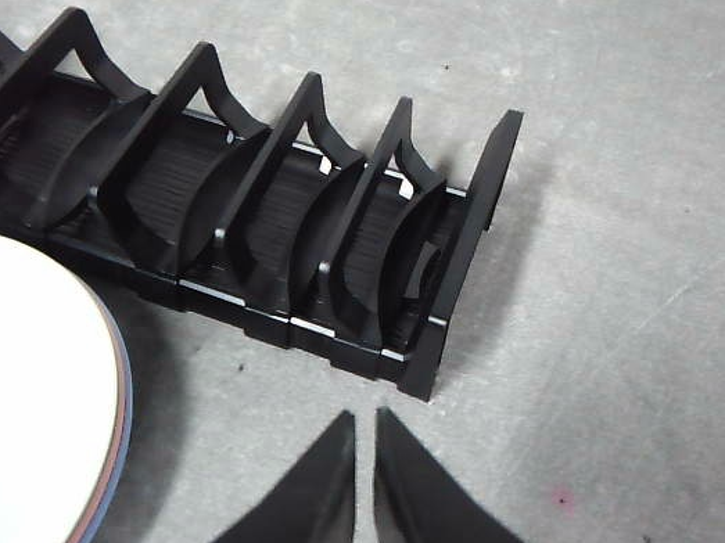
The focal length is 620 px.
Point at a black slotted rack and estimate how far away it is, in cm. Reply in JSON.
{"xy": [334, 254], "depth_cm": 24.7}
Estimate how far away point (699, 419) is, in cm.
29.0
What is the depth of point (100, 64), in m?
0.345
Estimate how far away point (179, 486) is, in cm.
27.7
